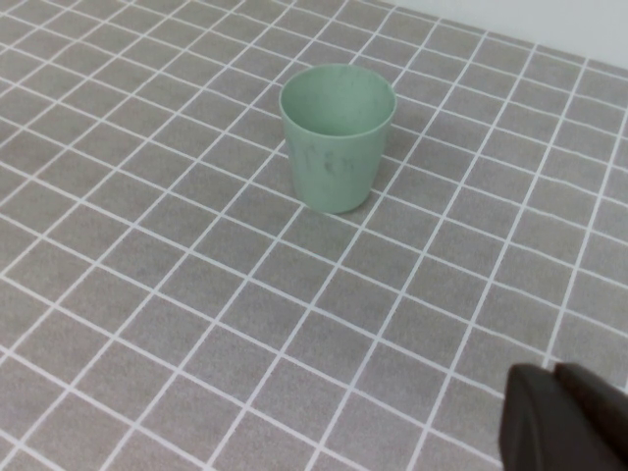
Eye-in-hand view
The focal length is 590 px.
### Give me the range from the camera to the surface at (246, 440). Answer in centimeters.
approximately 34 centimeters

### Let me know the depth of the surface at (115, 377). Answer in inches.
approximately 14 inches

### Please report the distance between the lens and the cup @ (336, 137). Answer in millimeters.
approximately 377 millimeters

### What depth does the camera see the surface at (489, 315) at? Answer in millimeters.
approximately 405 millimeters

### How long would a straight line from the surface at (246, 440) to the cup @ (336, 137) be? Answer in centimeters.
approximately 19 centimeters

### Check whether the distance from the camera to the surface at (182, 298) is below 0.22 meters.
no

